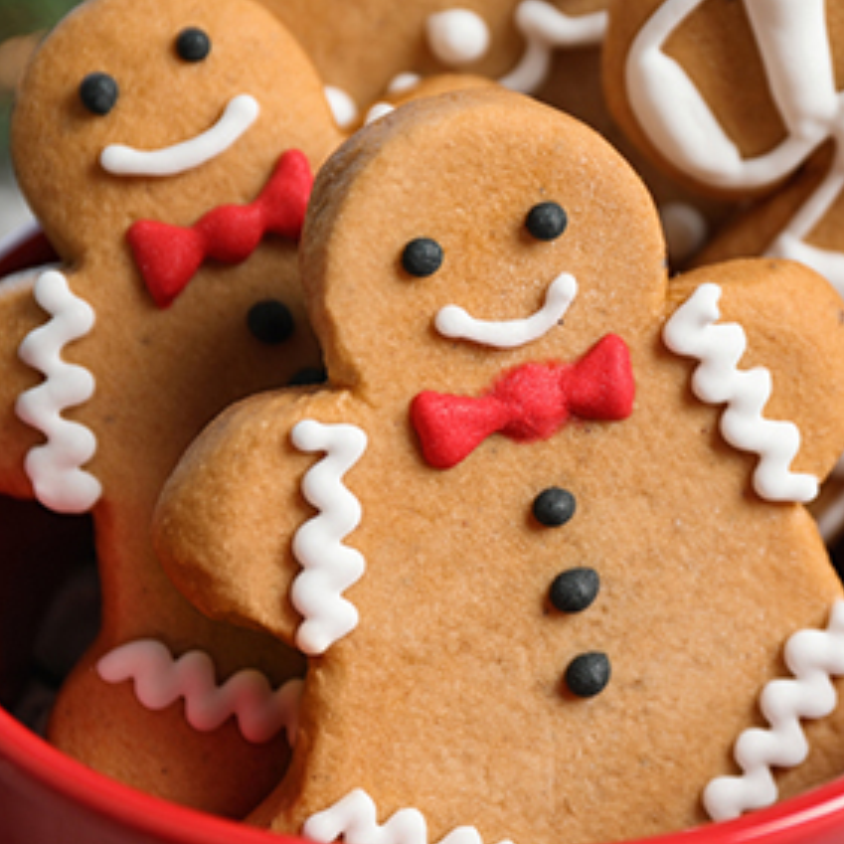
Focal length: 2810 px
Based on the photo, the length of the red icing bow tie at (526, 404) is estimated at 0.020 metres.
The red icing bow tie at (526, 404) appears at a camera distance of 0.245 metres.
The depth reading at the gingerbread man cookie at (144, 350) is 0.258 metres.
